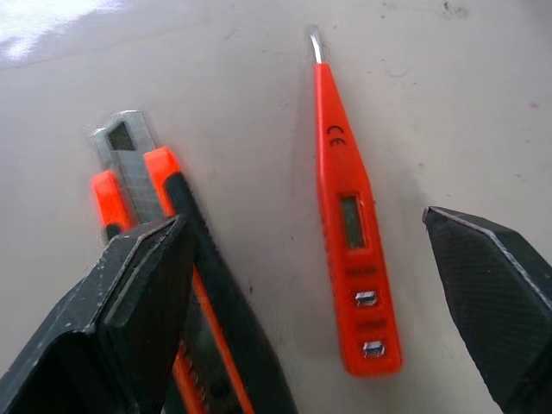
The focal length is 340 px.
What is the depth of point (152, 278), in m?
0.066
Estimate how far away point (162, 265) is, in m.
0.071
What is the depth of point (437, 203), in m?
0.110
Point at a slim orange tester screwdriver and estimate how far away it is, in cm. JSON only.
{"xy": [366, 327], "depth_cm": 9.4}
